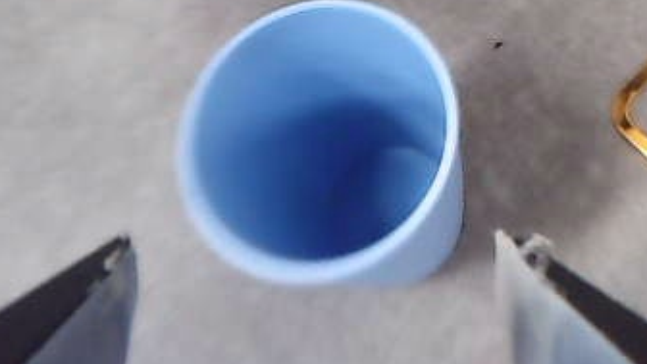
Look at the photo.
Q1. The distance from the gripper fingertips to the blue cup seen at (320,166) is what? Report lengths in centimeters. Reply in plain English.
A1. 19.7 centimeters in a straight line.

